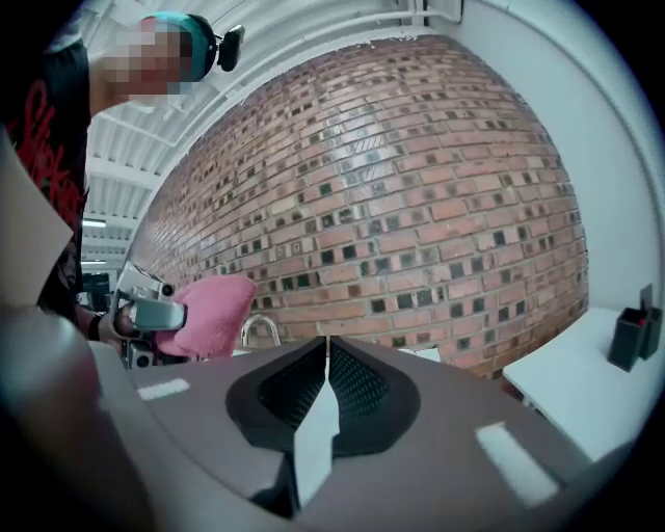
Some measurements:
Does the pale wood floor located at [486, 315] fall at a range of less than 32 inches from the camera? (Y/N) The camera can't see the pale wood floor from here.
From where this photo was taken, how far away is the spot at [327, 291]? 20.9 inches
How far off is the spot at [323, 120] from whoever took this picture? 21.4 inches
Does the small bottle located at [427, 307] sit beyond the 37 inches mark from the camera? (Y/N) I'd need a view that shows the small bottle, and this one doesn't.
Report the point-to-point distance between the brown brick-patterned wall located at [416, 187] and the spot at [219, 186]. 38.6 inches
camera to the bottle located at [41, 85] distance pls No bottle in view, so I can't say.
